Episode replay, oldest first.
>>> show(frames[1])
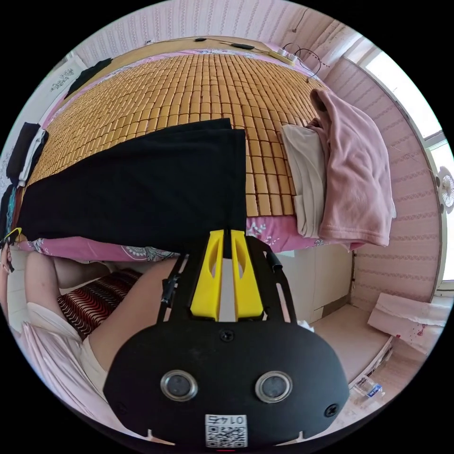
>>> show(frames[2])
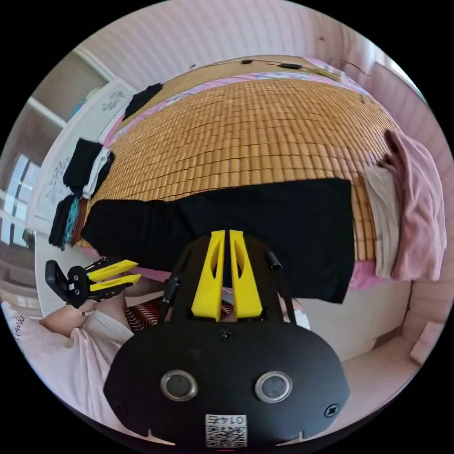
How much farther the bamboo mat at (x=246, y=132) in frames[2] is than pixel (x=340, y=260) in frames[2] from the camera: 5 inches.
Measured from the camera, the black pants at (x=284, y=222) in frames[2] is 9 inches away.
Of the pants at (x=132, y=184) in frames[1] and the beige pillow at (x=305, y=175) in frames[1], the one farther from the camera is the beige pillow.
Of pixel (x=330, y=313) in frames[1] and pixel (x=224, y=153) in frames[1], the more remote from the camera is pixel (x=330, y=313) in frames[1].
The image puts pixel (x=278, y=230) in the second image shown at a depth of 9 inches.
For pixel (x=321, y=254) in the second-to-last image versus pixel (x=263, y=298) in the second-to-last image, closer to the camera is pixel (x=263, y=298) in the second-to-last image.
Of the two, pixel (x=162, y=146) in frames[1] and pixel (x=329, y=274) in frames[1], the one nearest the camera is pixel (x=162, y=146) in frames[1].
